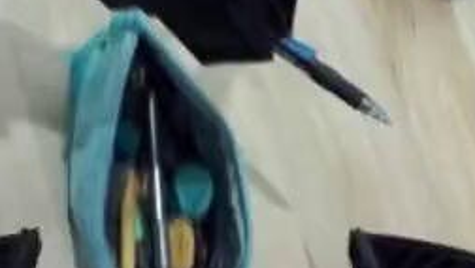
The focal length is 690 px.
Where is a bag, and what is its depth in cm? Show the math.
Location: (127, 46)
Endpoints: (69, 181), (239, 157)
Size in pixels = √((239 − 69)² + (181 − 157)²) = 172 px
Physical size ≈ 11.4 cm
Distance from the camera = focal length × physical size / size in pixels = 690 × 11.4 / 172 = 45.7 cm
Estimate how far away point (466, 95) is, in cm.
63.1
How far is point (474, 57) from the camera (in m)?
0.645
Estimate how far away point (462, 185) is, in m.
0.604
